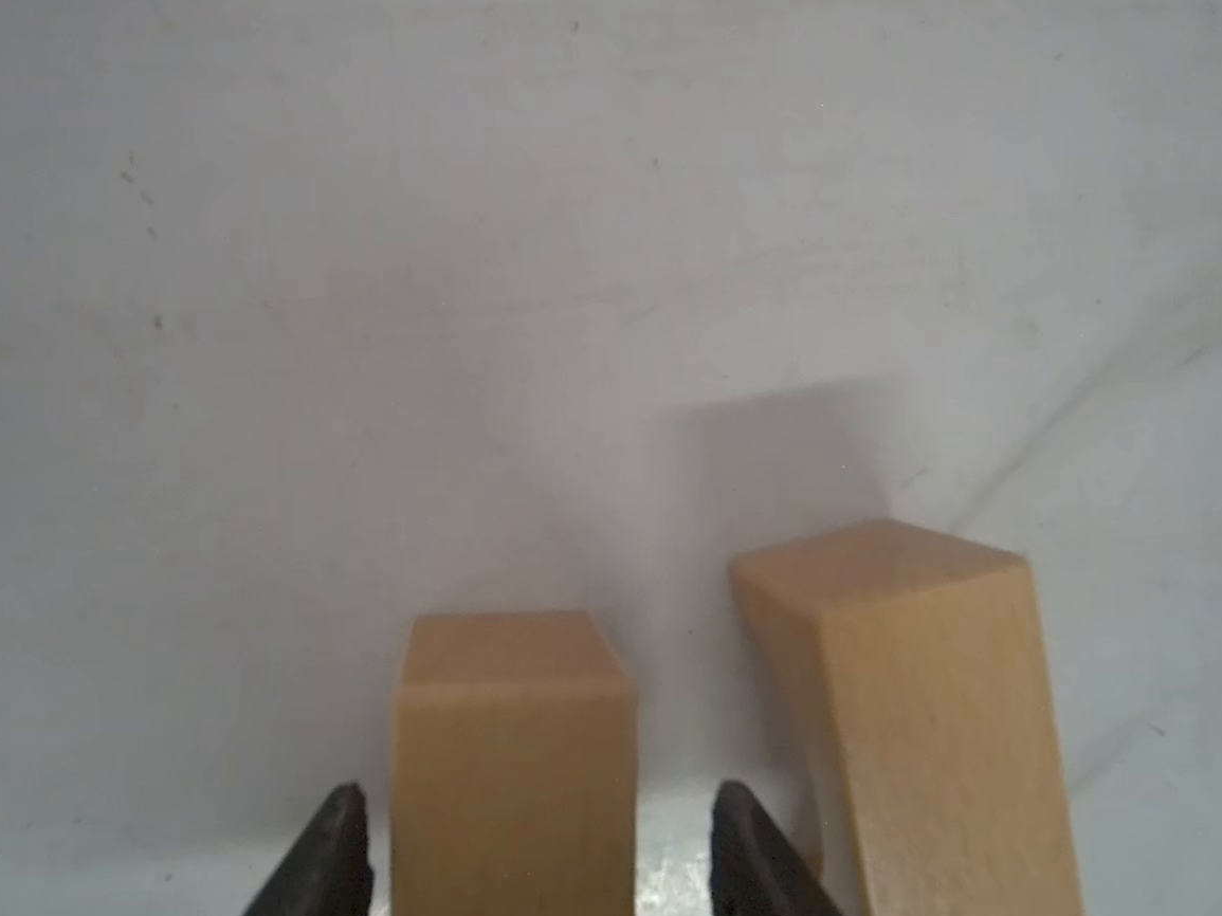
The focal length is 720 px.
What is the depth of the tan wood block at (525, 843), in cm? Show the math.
Actual size: about 2.9 cm
Edge pixels: (390, 843), (635, 843)
Size in the image = 635 - 390 = 245 px
Depth = focal length * actual size / size in the image = 720 * 2.9 / 245 = 8.5 cm
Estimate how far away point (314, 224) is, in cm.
10.8
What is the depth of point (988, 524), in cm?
12.0
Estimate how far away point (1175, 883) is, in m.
0.125
